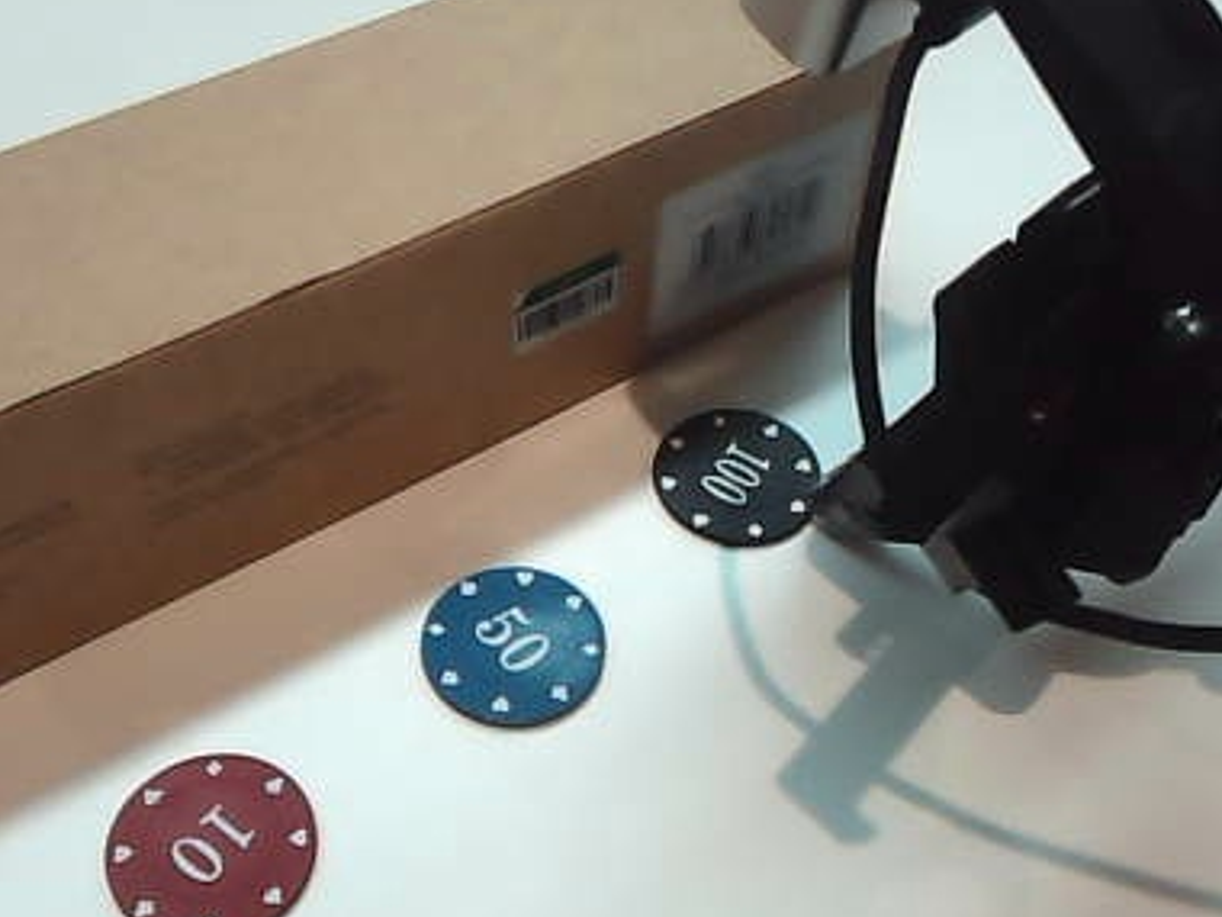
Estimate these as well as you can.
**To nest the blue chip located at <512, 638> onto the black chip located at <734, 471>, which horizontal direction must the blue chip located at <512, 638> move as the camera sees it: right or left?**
right

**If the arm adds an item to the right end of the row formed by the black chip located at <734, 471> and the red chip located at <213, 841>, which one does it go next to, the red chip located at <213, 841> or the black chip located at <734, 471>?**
the black chip

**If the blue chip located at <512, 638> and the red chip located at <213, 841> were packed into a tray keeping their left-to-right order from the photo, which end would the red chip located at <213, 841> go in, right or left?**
left

